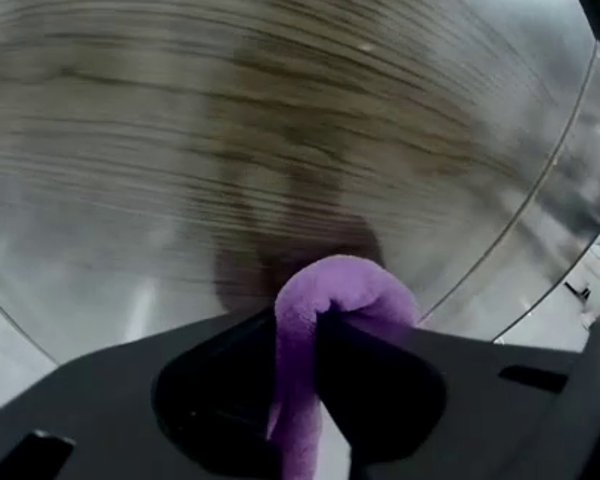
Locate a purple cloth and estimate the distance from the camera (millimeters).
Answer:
(325,282), 96 millimeters

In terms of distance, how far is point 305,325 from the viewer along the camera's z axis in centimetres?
9.6

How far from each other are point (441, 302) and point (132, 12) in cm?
21.1

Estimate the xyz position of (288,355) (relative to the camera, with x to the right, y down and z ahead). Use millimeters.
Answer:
(-4, 52, 98)

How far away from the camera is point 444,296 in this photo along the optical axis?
14.4cm

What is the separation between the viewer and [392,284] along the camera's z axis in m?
0.099

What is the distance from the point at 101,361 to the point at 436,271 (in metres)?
0.156

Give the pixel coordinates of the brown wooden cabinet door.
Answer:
(253, 76)

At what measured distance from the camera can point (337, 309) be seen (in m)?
0.099

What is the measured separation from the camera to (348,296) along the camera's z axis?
9.6 cm

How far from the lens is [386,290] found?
0.098 meters

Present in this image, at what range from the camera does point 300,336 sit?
96mm

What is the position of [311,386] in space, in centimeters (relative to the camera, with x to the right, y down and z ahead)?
(0.6, 7.2, 10.3)

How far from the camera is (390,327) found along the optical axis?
0.087 metres

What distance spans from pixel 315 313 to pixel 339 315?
0.011m
